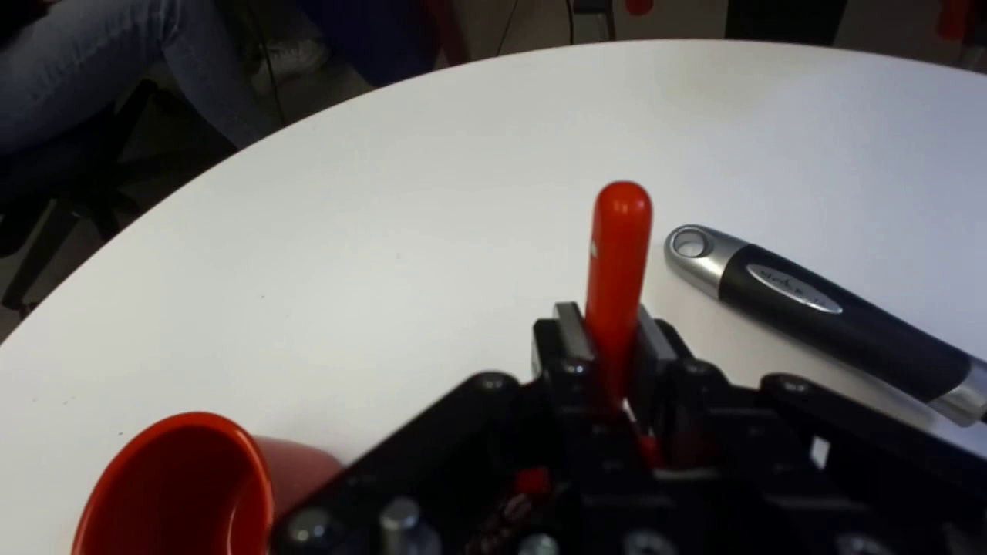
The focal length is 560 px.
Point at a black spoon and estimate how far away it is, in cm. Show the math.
Location: (833, 322)
Endpoints: (815, 346), (845, 289)
Size in pixels = √((845 − 815)² + (346 − 289)²) = 64 px
Physical size ≈ 2.6 cm
Depth = focal length × physical size / size in pixels = 560 × 2.6 / 64 = 22.8 cm
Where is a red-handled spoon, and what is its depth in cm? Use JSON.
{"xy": [619, 238], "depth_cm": 13.8}
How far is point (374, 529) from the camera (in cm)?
8.3
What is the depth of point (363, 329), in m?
0.32
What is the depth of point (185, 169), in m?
1.50
